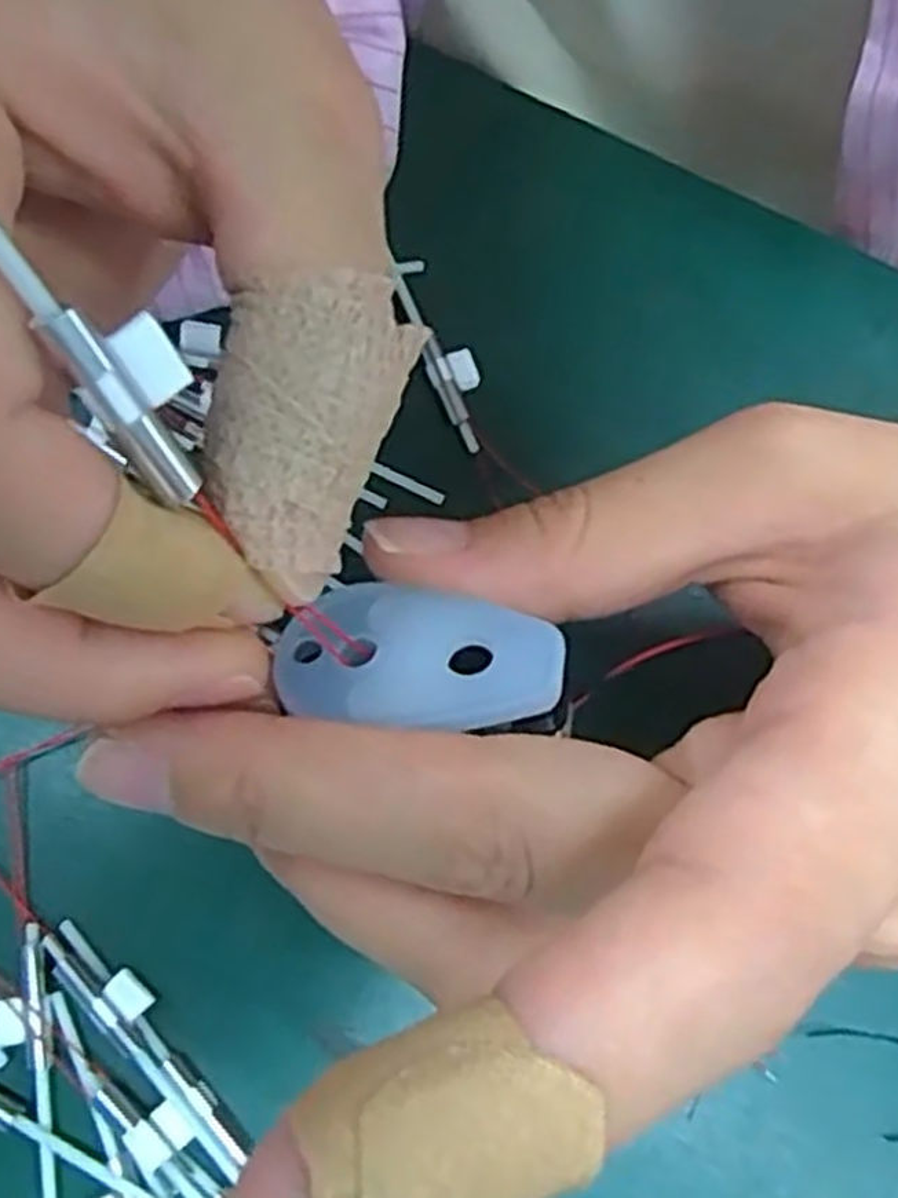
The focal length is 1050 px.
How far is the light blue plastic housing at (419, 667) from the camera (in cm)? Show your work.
Opposite edges: (273, 643), (565, 678)
True span ≈ 3.7 cm
Apparent span = sqrt((565 - 273)^2 + (678 - 643)^2) = 294 px
Depth = focal length * true span / apparent span = 1050 * 3.7 / 294 = 13.2 cm
